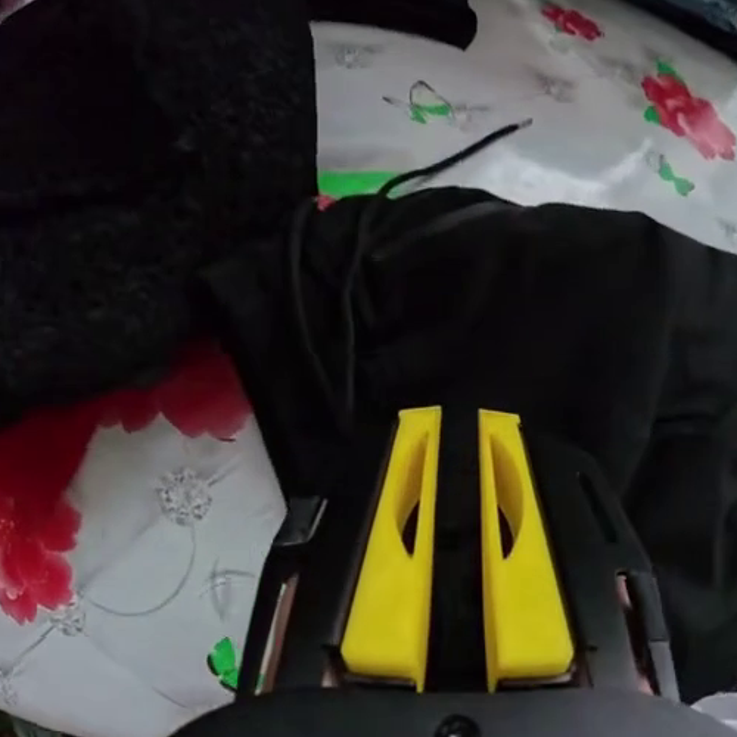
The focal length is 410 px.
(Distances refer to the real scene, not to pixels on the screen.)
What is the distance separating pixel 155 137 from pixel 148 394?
15.3cm

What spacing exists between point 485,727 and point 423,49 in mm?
465

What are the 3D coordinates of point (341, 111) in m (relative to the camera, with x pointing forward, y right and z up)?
(0.309, -0.031, 0.210)

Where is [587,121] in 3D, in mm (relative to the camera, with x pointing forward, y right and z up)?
(331, 199, 252)

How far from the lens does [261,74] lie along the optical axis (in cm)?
21.9

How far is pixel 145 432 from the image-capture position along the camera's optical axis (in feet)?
0.822

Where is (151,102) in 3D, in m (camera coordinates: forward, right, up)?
(0.163, -0.108, 0.123)

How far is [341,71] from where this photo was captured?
1.057 feet

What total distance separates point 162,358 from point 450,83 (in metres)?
0.329

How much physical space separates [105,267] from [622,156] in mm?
422

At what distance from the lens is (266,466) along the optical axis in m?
0.248

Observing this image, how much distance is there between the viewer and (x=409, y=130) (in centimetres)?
30.9

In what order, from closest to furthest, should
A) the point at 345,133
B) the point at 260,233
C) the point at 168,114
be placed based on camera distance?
the point at 168,114 → the point at 260,233 → the point at 345,133

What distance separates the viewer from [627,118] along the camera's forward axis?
1.111ft

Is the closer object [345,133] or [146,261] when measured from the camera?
[146,261]

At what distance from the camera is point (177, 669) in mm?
211

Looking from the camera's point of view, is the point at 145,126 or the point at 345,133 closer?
the point at 145,126

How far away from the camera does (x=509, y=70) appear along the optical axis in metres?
0.339

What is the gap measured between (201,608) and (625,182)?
478mm

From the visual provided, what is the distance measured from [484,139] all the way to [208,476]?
32.8cm

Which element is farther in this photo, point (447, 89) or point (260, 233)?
point (447, 89)

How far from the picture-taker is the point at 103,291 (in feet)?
0.585

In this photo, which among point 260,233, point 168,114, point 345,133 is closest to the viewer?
point 168,114
